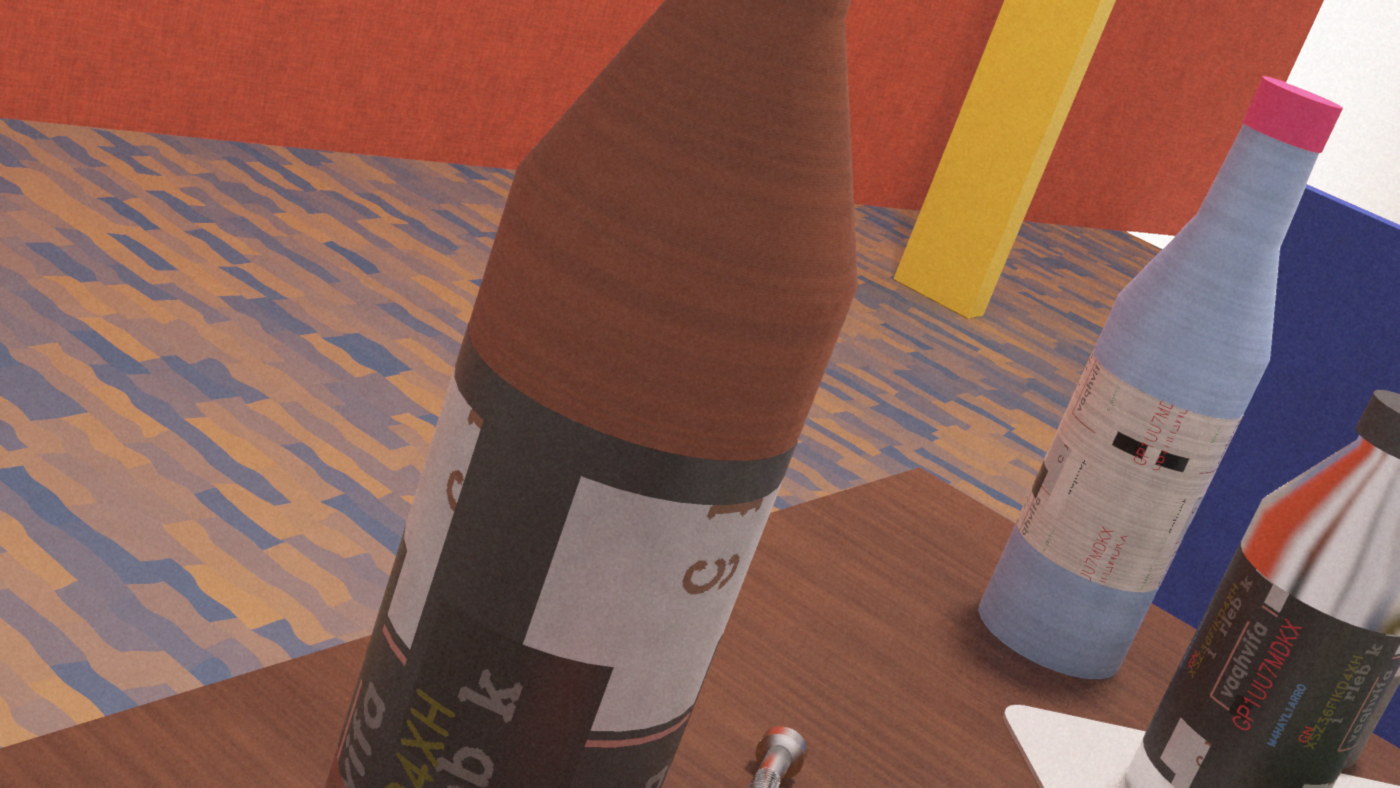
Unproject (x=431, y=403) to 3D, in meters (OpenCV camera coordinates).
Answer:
(-0.371, 0.013, 2.451)

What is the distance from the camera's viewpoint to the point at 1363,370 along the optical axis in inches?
40.93

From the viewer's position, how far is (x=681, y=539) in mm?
364

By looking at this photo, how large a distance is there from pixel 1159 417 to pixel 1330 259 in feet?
1.501

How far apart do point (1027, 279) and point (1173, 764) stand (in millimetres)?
3773

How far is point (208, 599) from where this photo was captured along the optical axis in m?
1.819

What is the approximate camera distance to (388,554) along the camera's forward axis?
202.8cm

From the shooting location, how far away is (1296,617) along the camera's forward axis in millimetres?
558

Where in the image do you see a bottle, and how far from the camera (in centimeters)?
[1157, 405], 64.3 centimeters

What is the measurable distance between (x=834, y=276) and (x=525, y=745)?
119 mm

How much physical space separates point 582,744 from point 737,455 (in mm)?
73

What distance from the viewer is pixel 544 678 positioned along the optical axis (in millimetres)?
371

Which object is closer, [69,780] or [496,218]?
[69,780]

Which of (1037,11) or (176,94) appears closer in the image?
(176,94)

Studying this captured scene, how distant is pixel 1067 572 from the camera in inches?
26.35

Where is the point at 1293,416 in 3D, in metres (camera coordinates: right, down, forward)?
(0.357, 0.014, 1.066)

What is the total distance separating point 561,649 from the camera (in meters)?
0.368

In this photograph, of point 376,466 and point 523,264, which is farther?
point 376,466
